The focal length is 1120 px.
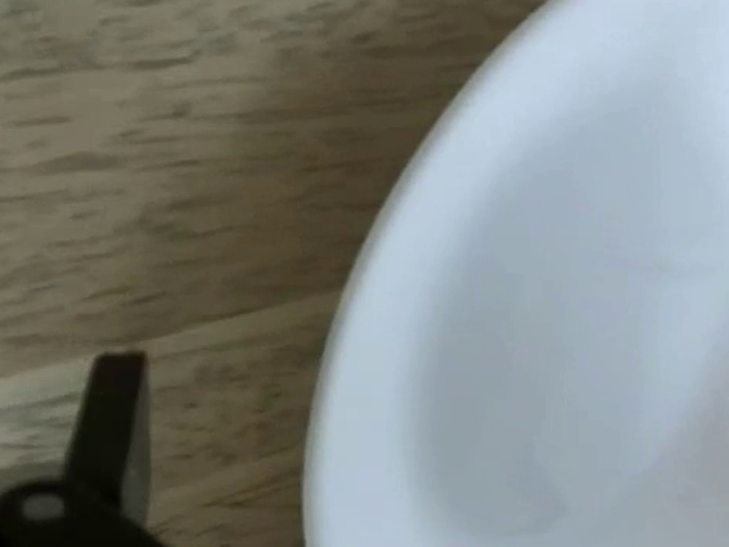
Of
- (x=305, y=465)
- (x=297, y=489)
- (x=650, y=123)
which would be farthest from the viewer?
(x=650, y=123)

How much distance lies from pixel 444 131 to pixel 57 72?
6.2cm

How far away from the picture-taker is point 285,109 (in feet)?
0.592

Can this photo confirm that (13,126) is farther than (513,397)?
No

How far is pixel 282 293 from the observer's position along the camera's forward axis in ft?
0.632

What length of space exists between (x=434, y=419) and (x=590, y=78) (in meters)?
0.071

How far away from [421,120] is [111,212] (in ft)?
0.206

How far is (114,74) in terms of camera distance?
0.519ft

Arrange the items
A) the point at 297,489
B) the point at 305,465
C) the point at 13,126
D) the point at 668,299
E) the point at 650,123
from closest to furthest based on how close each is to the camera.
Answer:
the point at 13,126 < the point at 305,465 < the point at 297,489 < the point at 650,123 < the point at 668,299

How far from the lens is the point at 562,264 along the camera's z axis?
9.23 inches

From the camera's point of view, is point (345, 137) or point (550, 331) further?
point (550, 331)

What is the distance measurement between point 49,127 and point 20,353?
34 mm

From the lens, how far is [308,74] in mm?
181

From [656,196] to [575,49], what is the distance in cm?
5.7

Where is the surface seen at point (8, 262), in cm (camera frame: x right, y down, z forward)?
(-5.1, -0.1, 15.7)

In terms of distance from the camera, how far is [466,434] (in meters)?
0.231

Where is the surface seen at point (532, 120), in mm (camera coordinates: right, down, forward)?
(30, -28, 207)

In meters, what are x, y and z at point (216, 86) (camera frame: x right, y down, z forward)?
(-0.023, -0.029, 0.170)

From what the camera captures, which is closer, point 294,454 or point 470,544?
point 294,454

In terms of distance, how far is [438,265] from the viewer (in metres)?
0.205

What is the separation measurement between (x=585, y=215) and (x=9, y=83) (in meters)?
0.126

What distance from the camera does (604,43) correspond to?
0.208 meters

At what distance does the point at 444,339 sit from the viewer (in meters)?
0.217
